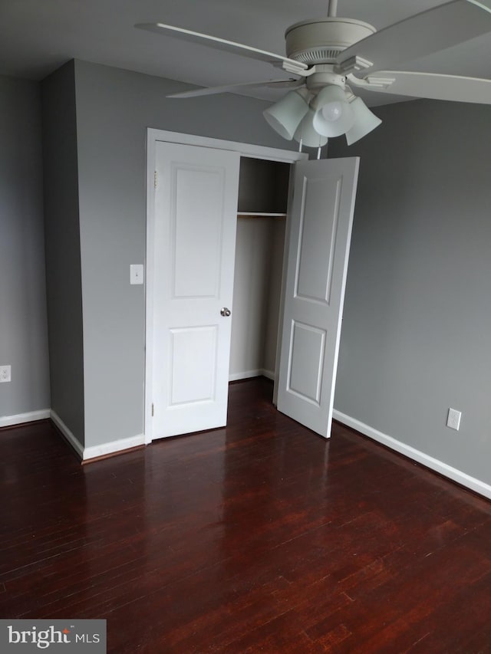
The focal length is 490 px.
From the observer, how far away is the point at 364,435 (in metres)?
3.62

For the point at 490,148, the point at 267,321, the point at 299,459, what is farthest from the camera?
the point at 267,321

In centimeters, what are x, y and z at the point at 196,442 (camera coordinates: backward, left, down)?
(-341, 35, 80)

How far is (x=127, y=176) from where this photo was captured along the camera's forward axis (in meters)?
2.85

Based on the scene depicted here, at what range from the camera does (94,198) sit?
2.75 meters

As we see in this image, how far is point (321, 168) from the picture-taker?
10.9 ft

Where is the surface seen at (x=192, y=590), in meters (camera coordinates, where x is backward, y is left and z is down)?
(-2.08, 0.22, 1.12)

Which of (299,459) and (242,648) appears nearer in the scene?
(242,648)

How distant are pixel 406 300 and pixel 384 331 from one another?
282 mm

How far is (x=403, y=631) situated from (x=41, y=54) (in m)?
3.17

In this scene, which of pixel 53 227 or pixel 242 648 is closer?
pixel 242 648

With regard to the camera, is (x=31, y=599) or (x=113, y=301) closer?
(x=31, y=599)

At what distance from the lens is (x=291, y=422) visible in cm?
380

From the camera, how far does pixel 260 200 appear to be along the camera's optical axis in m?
4.32

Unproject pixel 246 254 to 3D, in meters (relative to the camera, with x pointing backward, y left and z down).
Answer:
(-4.41, -0.01, -0.66)

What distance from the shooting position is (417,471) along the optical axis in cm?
316

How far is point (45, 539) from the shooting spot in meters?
2.35

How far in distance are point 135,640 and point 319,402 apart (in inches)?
81.4

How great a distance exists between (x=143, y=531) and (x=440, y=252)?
2.35 m

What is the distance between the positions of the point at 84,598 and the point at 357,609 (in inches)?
44.3

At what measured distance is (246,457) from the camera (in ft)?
10.6

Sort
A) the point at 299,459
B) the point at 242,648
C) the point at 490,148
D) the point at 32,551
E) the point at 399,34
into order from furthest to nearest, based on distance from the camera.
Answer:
the point at 299,459 > the point at 490,148 > the point at 32,551 > the point at 242,648 > the point at 399,34

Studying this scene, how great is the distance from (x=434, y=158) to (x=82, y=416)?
8.87ft
